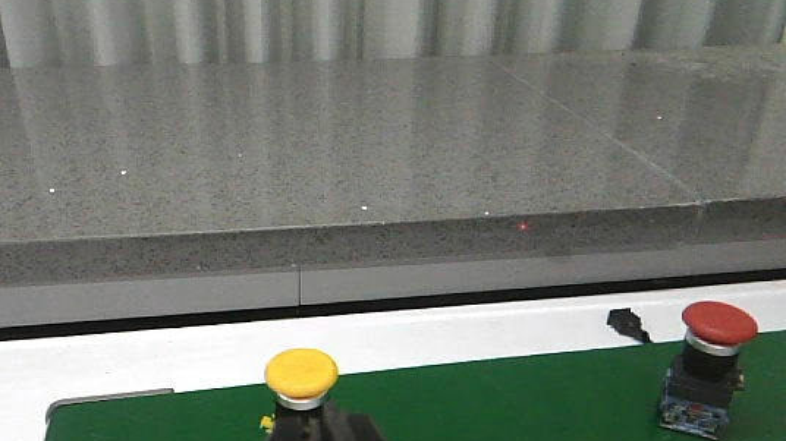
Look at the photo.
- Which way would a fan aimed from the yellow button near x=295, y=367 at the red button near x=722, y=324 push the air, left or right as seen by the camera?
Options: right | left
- right
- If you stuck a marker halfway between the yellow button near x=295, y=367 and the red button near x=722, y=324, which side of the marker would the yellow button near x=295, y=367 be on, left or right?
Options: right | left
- left
